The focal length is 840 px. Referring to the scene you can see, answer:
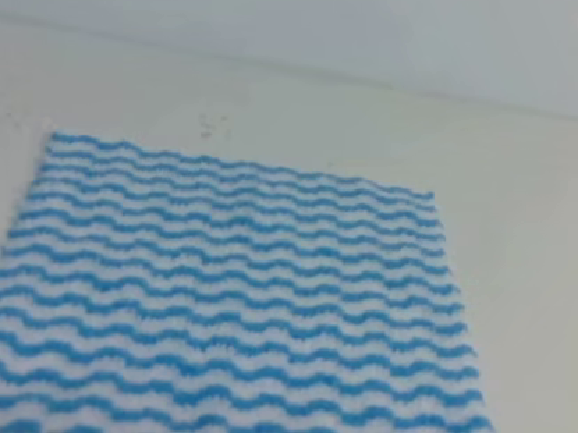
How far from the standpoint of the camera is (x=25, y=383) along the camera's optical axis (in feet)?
1.01

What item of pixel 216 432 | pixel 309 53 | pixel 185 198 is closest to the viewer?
pixel 216 432

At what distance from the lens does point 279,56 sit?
59.2 centimetres

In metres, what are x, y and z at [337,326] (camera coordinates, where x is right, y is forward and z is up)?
(0.022, 0.371, -0.049)

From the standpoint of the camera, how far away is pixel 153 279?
37.2 centimetres

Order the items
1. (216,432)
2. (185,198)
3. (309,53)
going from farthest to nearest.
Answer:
(309,53) → (185,198) → (216,432)

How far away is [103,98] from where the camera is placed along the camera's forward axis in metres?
0.50

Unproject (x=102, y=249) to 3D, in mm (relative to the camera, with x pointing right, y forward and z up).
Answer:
(-84, 382, -15)

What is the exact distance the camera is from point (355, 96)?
578 millimetres

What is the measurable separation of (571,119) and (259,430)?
401 millimetres

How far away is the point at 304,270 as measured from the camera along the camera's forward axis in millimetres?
400

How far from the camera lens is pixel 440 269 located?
1.396 ft

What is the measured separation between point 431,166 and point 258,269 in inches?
6.55

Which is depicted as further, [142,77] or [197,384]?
[142,77]

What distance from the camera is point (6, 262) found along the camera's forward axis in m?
0.36

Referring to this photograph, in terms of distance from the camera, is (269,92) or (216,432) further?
(269,92)

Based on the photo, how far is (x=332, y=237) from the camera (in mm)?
428

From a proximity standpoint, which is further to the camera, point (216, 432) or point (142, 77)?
point (142, 77)

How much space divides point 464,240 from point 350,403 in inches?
5.95

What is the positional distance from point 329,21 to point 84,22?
16.4 cm

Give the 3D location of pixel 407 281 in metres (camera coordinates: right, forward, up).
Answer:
(0.058, 0.410, -0.032)

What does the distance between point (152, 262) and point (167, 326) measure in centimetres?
4.3

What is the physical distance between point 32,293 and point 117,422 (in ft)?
0.25
